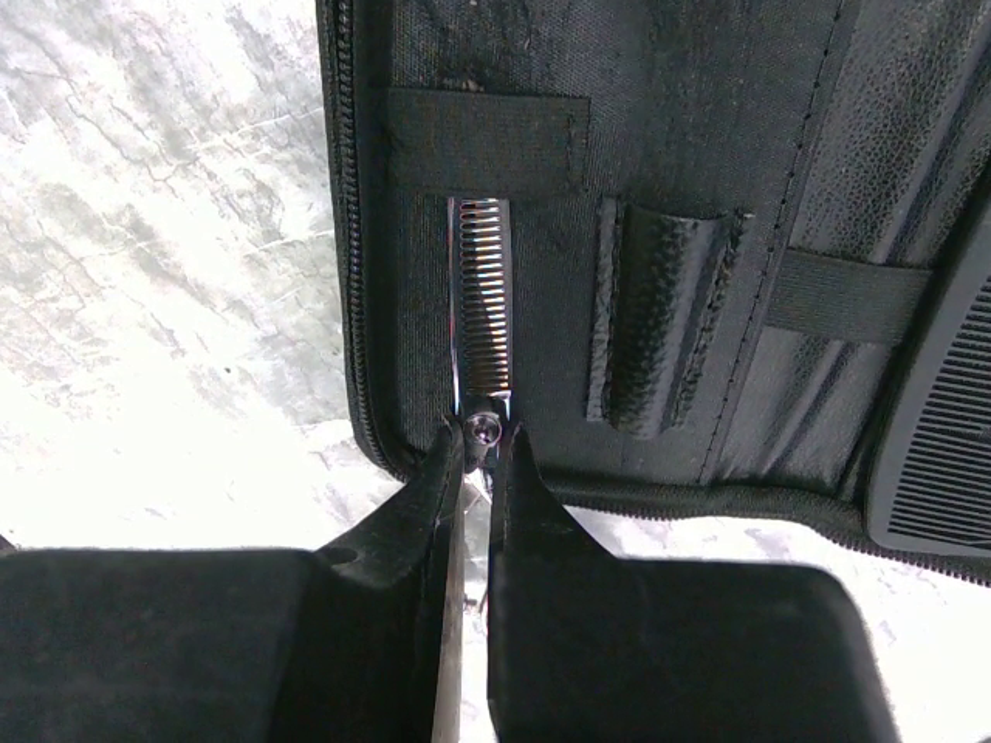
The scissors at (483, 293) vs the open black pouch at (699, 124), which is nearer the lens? The open black pouch.
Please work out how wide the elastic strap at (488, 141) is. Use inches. Around 0.7 in.
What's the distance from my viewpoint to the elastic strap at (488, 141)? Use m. Around 0.115 m.
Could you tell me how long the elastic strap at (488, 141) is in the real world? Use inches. Around 1.4 in.
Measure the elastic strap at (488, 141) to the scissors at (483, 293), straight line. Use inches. Around 1.3 in.
